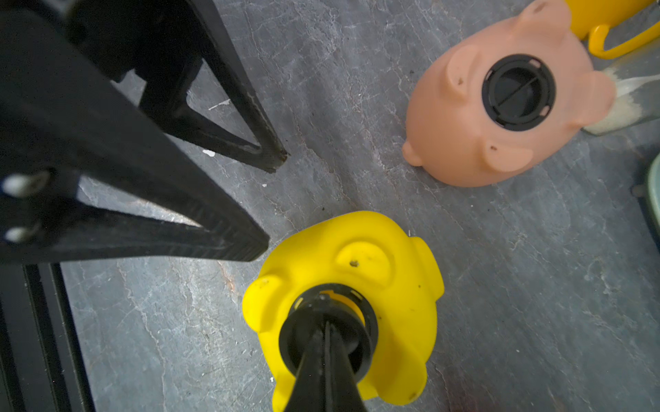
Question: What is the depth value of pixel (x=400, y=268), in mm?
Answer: Around 113 mm.

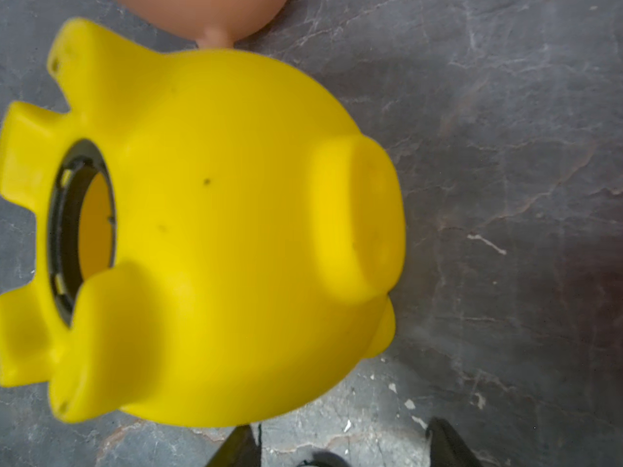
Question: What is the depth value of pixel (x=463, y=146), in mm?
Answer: Around 135 mm.

